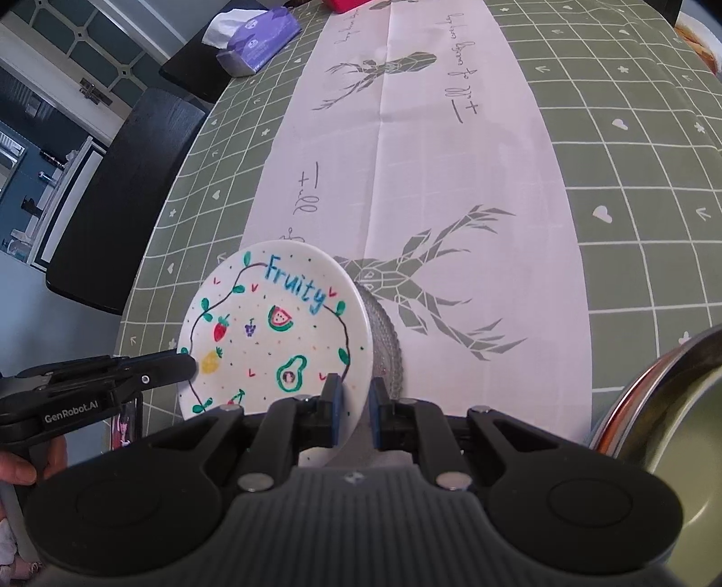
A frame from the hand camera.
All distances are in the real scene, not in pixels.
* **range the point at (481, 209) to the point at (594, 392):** 15 centimeters.
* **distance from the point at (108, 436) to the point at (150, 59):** 157 centimeters.
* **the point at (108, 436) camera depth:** 34 centimeters.
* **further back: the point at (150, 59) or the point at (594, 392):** The point at (150, 59).
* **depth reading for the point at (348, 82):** 37 centimeters.
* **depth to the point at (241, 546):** 4 centimeters.
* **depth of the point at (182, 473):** 5 centimeters.
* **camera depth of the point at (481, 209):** 23 centimeters.
